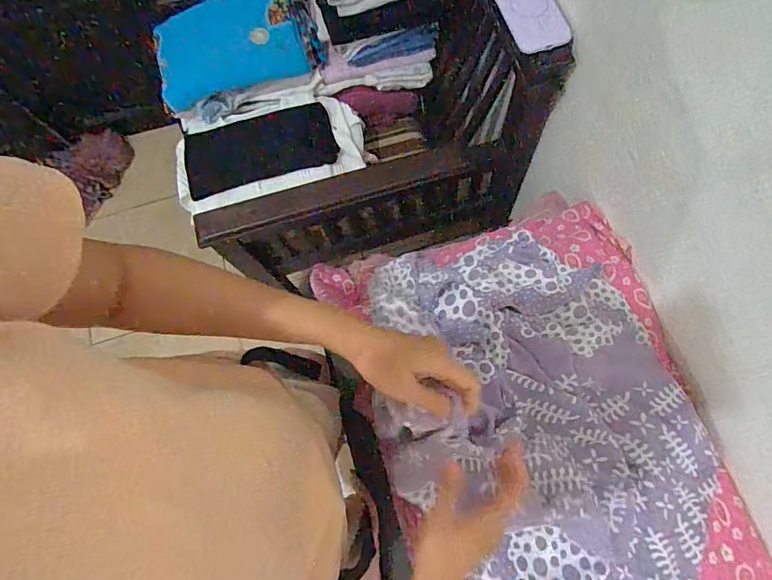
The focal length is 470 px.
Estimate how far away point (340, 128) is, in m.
0.947
